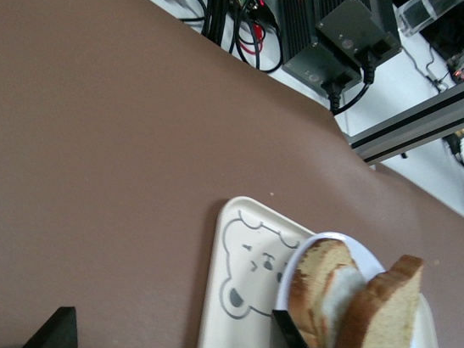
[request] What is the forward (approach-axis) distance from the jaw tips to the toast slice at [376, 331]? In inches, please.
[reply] 3.2 inches
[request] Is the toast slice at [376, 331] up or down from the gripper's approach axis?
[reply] down
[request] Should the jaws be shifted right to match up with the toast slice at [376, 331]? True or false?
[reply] true
